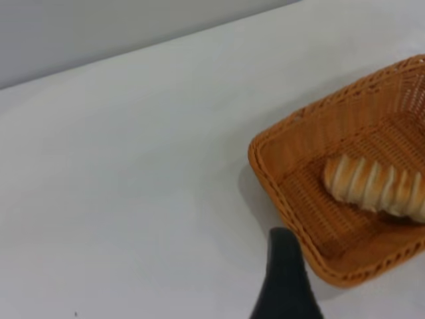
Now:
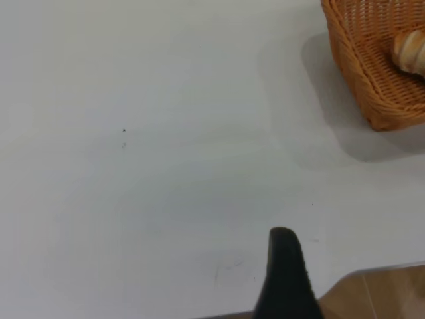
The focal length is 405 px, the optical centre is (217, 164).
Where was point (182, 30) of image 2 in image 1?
[116, 177]
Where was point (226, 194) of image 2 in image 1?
out of view
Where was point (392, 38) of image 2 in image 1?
[321, 158]
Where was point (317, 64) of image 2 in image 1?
[256, 195]
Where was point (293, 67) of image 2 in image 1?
[234, 202]
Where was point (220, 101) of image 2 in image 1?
[168, 256]
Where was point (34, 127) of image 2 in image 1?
out of view
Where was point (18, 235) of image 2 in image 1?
out of view
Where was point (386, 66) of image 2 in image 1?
[320, 192]
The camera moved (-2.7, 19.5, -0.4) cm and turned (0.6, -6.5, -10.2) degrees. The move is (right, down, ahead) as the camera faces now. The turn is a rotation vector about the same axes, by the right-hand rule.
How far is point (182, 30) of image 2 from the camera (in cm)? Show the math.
In image 1: (116, 177)
Lens distortion: small
With the camera's turn undone = (116, 177) rotated by (-0.6, 6.5, 10.2) degrees = (162, 167)
Shift in y = 167 - 30 = 137 px
Pixels from centre = 167 - 164 = 3 px
Depth = (focal length · move down - pixels from centre · move ahead) / shift = (405 · 19.5 - 3 · (-0.4)) / 137 = (7897.5 - (-1.2)) / 137 = 7898.7 / 137 = 57.7 cm
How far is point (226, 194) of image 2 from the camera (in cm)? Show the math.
In image 1: out of view, so can't triangulate
Depth ≈ 46.0 cm
